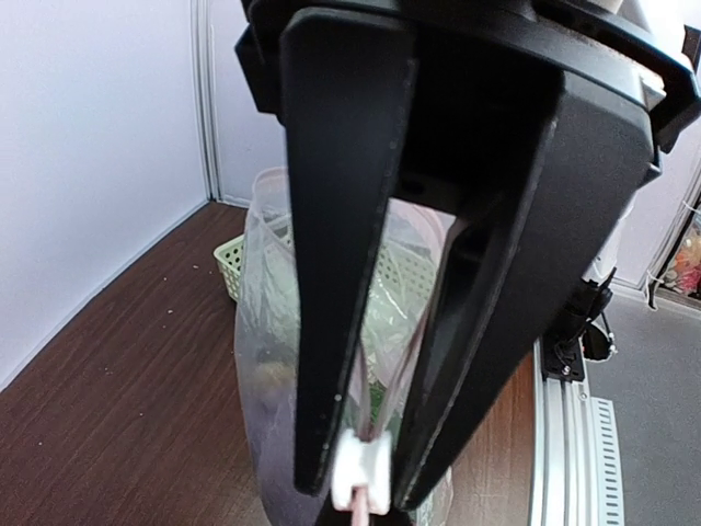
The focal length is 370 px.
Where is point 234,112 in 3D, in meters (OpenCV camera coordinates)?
(-0.266, -0.344, 0.703)

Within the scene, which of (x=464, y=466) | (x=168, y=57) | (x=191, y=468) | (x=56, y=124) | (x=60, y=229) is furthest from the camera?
(x=168, y=57)

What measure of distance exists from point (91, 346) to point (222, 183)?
1.635 ft

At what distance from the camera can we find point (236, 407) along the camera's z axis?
1.316 ft

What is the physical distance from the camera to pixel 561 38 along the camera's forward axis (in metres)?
0.04

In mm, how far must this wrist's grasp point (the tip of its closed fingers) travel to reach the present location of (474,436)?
354

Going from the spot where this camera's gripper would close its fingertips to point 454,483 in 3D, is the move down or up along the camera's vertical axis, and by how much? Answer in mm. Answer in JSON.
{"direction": "down", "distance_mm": 172}

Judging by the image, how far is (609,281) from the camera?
422mm

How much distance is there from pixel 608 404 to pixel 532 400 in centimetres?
12.6

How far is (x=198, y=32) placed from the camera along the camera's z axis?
59.8 centimetres

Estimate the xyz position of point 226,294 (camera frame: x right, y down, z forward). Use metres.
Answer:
(-0.210, 0.031, 0.554)

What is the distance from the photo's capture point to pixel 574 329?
0.48 m

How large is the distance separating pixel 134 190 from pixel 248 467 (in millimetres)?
536

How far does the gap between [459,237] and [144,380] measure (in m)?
0.47

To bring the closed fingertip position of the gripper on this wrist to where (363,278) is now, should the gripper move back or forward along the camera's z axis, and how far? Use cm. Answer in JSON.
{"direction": "back", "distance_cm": 4.2}

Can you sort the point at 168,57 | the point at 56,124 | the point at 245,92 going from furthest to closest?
1. the point at 245,92
2. the point at 168,57
3. the point at 56,124

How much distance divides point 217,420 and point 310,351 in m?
0.40

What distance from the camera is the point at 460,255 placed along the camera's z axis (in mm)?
88

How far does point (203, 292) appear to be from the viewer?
0.55m

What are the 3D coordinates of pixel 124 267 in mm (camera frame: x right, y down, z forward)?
(-434, -12, 585)

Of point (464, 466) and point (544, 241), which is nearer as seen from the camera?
point (544, 241)

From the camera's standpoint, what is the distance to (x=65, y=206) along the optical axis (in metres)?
0.45

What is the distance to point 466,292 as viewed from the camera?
8.6 cm

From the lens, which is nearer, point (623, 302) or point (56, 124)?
point (56, 124)

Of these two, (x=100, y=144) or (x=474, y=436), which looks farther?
(x=100, y=144)

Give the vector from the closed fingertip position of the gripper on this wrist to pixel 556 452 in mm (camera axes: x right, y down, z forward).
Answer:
(239, 163, 276)

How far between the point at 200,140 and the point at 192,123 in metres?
0.05
